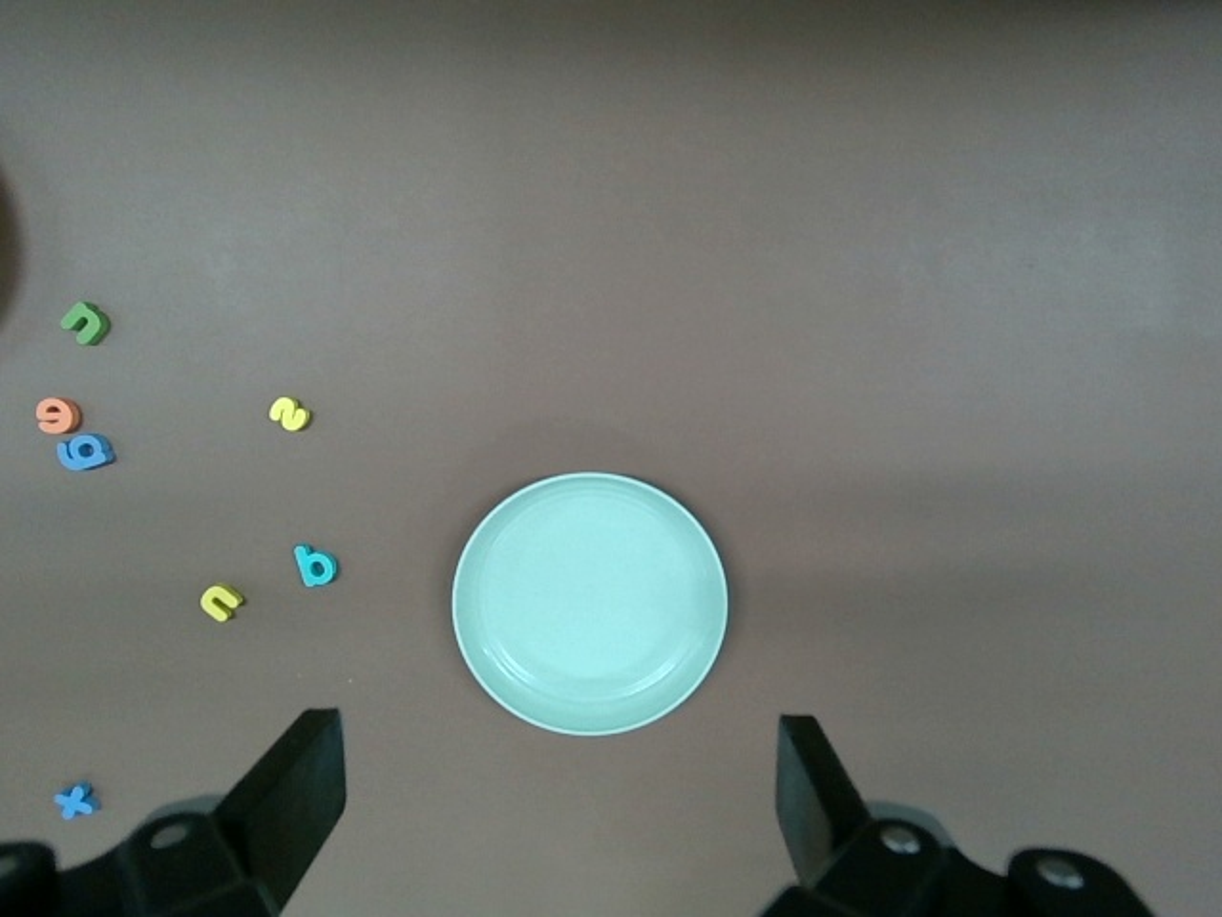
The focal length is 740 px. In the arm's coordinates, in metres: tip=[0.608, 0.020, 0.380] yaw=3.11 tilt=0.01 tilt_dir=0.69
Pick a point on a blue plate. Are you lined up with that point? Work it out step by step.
Blue plate: at (592, 602)
Spot straight below the gripper: (598, 483)
Offset right in the picture ≈ -0.007 m
Offset up in the picture ≈ -0.093 m
Picture right, in the arm's axes = (cos(yaw), sin(yaw)) = (cos(3.11), sin(3.11)) = (-1.000, 0.032)
Picture up, in the arm's axes = (-sin(yaw), cos(yaw)) = (-0.032, -1.000)
Move = offset right × picture right + offset up × picture up = -0.007 × (-1.000, 0.032) + (-0.093) × (-0.032, -1.000) = (0.010, 0.093) m
Target = tip + move = (0.608, 0.020) + (0.010, 0.093) = (0.618, 0.113) m
Length of the move = √(0.010² + 0.093²) = 0.094 m
Lined up (within 0.02 m)? 0.094 ≥ 0.02, so no
